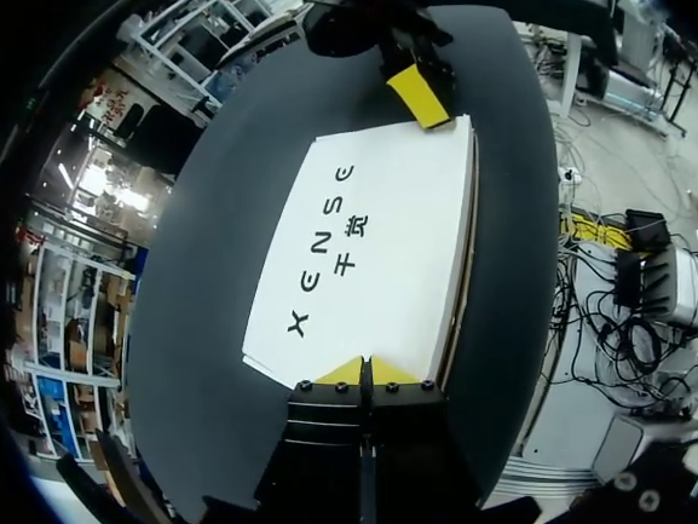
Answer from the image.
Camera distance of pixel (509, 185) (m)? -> Its depth is about 0.168 meters.
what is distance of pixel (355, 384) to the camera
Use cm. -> Maybe 8.9 centimeters.
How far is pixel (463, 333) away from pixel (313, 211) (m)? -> About 0.136 meters.
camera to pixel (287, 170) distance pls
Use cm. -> Somewhere near 29.2 centimeters.
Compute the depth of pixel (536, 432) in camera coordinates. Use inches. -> The camera is 20.3 inches from pixel (536, 432).
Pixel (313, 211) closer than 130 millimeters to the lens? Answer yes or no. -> No
